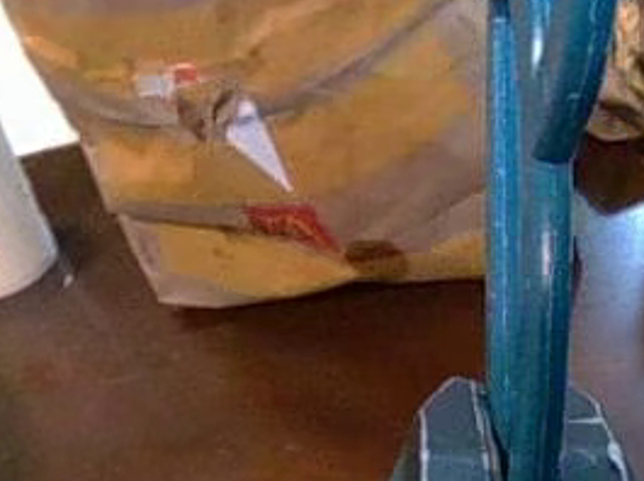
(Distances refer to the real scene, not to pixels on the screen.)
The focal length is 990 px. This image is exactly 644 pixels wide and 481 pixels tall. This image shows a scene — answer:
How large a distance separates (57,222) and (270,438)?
0.252 m

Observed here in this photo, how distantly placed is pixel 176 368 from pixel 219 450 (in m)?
0.063

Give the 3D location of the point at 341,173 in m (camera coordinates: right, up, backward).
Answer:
(0.008, 0.026, -0.384)

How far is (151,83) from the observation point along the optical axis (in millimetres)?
374

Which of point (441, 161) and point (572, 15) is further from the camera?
point (441, 161)

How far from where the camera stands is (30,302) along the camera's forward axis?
53.0cm

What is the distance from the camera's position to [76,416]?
445 millimetres

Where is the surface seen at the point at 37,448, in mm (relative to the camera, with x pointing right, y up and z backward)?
(-119, -88, -434)

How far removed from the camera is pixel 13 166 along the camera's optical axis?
54.7 centimetres

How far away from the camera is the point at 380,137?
0.374m

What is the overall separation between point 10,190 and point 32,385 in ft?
0.396

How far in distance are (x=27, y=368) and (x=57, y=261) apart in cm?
8.6

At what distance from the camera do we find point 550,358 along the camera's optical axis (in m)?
0.079

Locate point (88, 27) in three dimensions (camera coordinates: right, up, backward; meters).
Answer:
(-0.081, 0.075, -0.365)

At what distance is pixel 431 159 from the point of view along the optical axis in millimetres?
381

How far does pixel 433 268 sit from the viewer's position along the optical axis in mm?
415

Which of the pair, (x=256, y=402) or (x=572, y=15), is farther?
(x=256, y=402)

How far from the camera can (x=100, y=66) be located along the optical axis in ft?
1.233

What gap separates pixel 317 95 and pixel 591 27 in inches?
11.87
